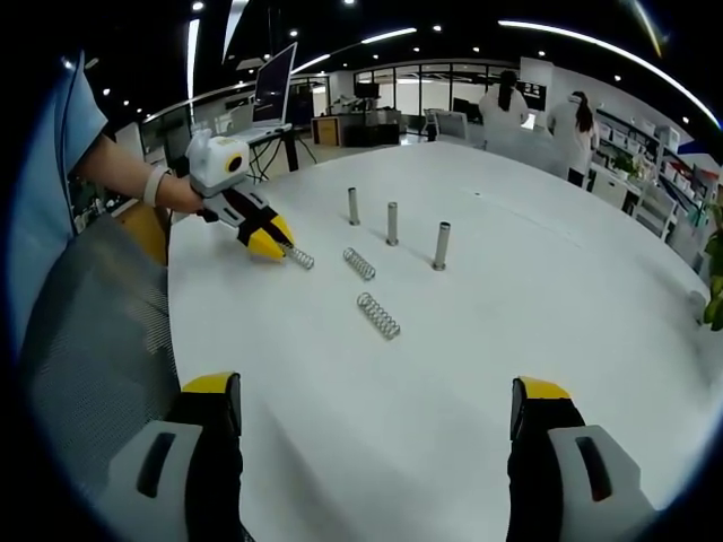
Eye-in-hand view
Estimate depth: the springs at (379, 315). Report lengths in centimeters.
~21.8 centimeters.
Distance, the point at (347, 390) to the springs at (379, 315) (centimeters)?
~7.5 centimeters.
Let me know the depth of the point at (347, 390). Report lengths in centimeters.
~17.2 centimeters.
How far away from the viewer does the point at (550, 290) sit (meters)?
~0.239 meters.
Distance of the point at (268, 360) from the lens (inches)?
~7.6 inches.
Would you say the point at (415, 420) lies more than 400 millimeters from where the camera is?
No.
